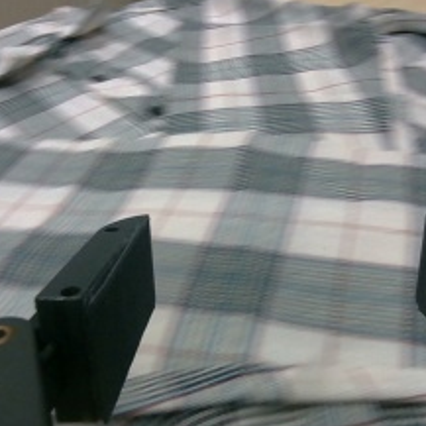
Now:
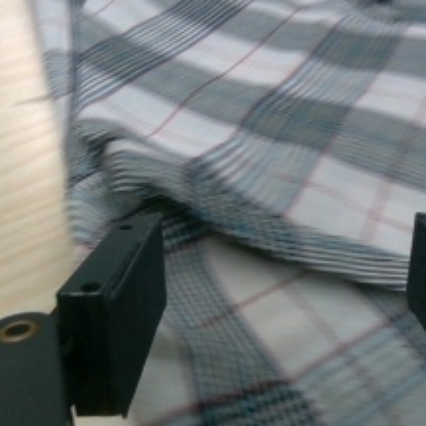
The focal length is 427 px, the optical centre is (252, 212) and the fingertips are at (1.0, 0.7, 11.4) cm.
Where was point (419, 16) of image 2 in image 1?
[183, 123]
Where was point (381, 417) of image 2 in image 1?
out of view
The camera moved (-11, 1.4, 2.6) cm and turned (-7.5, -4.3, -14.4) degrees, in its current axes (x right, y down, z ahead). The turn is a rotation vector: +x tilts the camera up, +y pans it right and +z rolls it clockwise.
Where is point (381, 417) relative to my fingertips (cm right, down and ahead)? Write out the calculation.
Match in image 1: out of view, so can't triangulate
Depth ≈ 12.2 cm
Right of the camera = (x − centre x) × depth ÷ focal length = (381 − 252) × 12.2 ÷ 427 = 3.7 cm
Down from the camera = (y − centre y) × depth ÷ focal length = (417 − 212) × 12.2 ÷ 427 = 5.9 cm
Offset = (right, down, depth) − fingertips = (3.7, 5.9, 12.2) − (1.0, 0.7, 11.4) = (2.7, 5.2, 0.8) cm
Between the fingers? no
